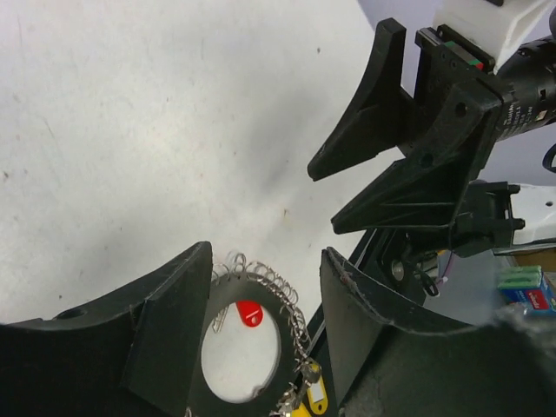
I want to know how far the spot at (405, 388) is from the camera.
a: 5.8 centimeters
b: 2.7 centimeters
a: 5.8 centimeters
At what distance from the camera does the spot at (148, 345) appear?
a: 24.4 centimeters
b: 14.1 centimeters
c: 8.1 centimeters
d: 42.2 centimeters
c: 8.1 centimeters
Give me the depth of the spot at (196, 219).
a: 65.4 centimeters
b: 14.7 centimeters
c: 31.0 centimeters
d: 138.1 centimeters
c: 31.0 centimeters
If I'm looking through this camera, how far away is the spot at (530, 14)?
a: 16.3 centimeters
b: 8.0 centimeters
a: 16.3 centimeters
